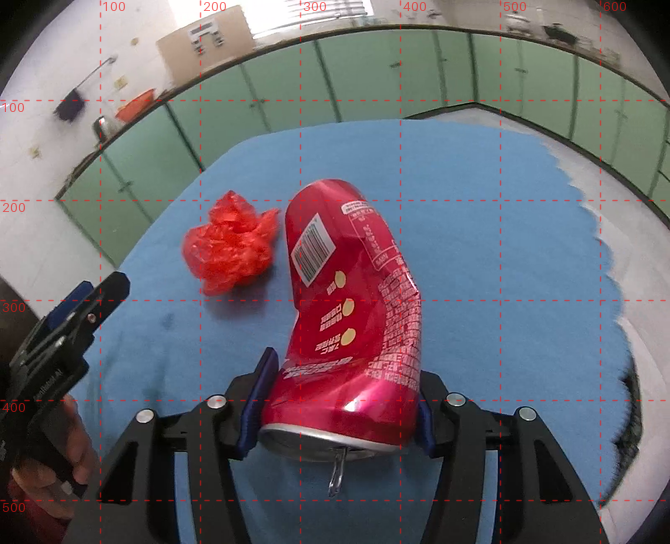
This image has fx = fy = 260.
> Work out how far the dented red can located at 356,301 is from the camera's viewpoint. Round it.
11 centimetres
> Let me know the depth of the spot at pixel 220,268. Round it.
16 centimetres
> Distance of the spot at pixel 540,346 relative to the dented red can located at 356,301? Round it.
10 centimetres
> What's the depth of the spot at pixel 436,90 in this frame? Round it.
144 centimetres
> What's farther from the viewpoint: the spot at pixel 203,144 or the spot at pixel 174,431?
The spot at pixel 203,144
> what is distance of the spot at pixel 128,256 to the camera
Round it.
31 centimetres
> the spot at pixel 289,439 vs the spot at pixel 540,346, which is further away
The spot at pixel 540,346
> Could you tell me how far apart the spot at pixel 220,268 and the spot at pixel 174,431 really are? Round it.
12 centimetres
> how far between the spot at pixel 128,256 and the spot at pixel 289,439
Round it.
40 centimetres
